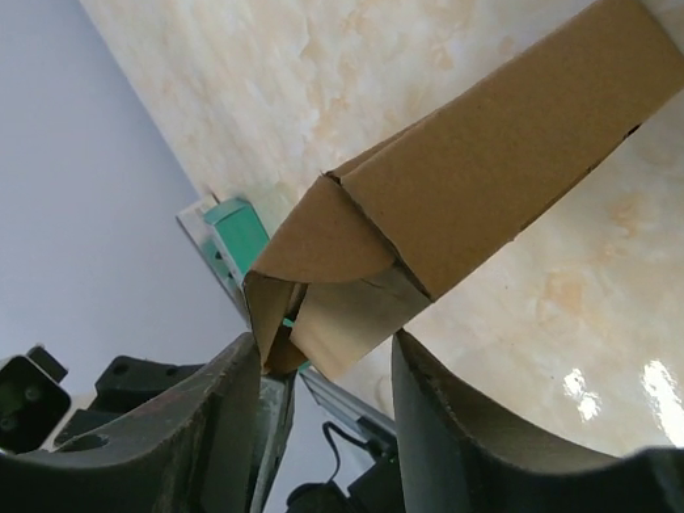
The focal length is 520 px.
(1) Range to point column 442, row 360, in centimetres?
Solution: 31.2 cm.
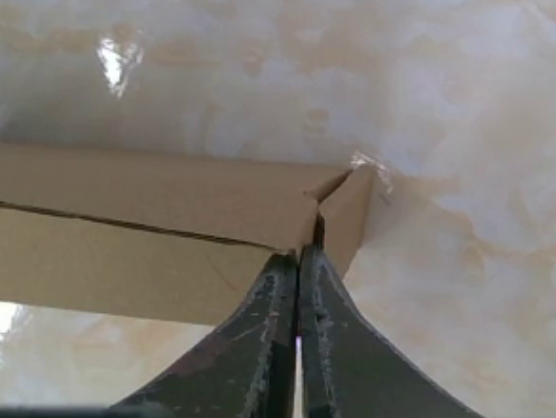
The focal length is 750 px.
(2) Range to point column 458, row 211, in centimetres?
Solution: 22.7 cm.
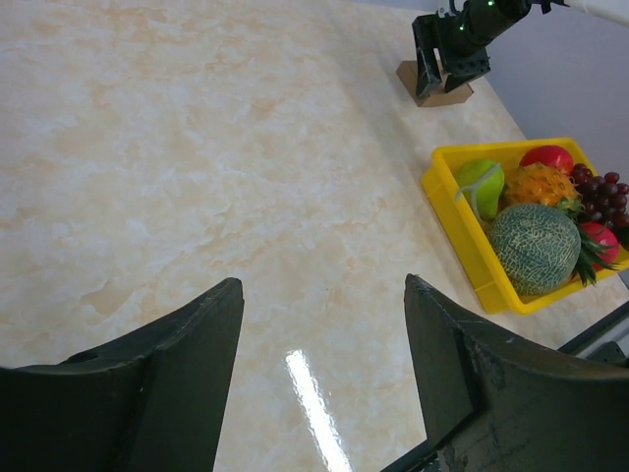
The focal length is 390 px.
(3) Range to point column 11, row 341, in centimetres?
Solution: 30.5 cm.
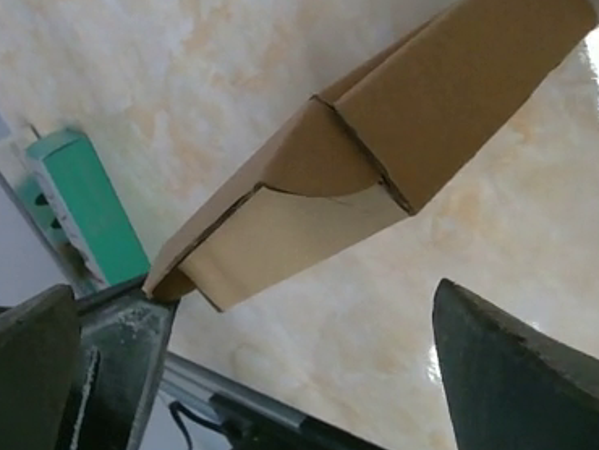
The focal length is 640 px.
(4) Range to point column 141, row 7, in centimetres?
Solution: 31.6 cm.
